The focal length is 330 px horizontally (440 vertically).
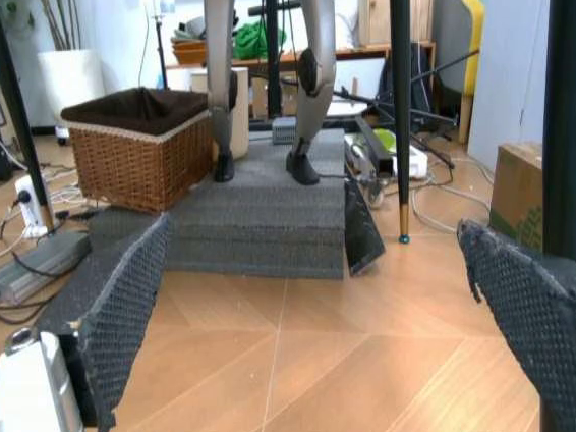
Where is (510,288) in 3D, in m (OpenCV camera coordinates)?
(0.066, 0.016, 0.098)

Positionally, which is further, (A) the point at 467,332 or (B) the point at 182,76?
(B) the point at 182,76

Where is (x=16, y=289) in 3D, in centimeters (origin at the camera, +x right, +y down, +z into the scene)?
(-70.7, 14.4, 82.5)

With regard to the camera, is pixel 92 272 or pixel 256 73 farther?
pixel 256 73

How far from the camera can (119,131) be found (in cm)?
88.1

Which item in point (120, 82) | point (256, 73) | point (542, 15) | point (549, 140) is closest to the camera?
point (549, 140)

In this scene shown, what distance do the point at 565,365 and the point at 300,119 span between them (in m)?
0.96

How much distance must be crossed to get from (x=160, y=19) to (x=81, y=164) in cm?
116.5

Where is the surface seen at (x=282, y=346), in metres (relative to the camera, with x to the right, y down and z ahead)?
(-0.011, 0.201, 0.670)

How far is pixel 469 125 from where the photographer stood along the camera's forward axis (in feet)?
5.91

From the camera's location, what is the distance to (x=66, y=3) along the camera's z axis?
2351 millimetres

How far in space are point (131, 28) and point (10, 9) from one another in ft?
3.10

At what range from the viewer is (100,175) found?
0.95 meters

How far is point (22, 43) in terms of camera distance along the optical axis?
2509mm

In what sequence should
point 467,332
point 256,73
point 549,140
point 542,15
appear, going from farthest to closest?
1. point 256,73
2. point 542,15
3. point 467,332
4. point 549,140

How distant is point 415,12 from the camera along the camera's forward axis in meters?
1.96

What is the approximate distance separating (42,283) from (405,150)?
1.03 metres

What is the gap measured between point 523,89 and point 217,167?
113.2cm

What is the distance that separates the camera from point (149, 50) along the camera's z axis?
2461mm

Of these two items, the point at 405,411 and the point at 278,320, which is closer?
the point at 405,411

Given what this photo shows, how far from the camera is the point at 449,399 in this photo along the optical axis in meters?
0.55

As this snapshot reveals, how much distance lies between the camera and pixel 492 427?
1.681 ft

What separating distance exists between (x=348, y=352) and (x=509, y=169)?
2.111ft
